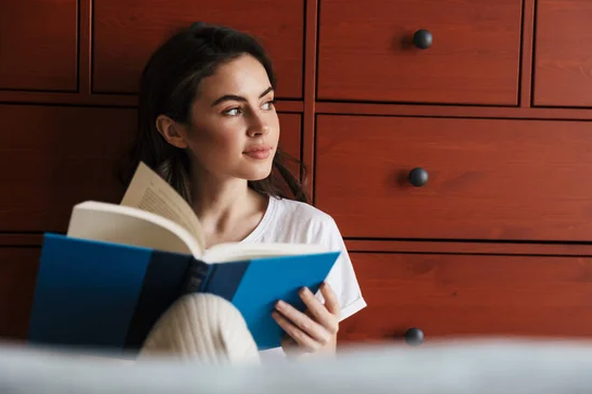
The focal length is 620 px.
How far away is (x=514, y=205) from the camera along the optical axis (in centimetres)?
127

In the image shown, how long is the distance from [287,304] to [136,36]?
665mm

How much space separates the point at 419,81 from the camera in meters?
1.25

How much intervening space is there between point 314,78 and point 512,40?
0.41 meters

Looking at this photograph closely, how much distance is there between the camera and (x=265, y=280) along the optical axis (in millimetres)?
795

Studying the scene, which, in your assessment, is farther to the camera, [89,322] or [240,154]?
[240,154]

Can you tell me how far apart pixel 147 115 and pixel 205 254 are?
490 mm

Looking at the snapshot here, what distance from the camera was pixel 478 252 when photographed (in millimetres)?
1260

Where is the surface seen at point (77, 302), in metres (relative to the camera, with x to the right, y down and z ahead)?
(-0.27, 0.13, 0.79)

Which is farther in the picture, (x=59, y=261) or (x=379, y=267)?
(x=379, y=267)

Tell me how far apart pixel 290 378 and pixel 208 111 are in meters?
0.90

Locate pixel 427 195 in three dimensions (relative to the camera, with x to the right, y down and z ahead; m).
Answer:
(0.27, 0.00, 1.26)

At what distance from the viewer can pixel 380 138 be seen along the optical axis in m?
1.25

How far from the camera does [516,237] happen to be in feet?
4.15

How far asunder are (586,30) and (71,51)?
1026 mm

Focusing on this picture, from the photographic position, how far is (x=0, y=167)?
4.06 ft

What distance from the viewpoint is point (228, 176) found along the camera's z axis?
3.81 feet

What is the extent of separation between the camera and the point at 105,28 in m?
1.23

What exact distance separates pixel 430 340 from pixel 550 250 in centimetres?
31

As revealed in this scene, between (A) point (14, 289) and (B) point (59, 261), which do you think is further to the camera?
(A) point (14, 289)

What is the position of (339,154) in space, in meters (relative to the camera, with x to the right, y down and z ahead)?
(0.09, -0.09, 1.25)
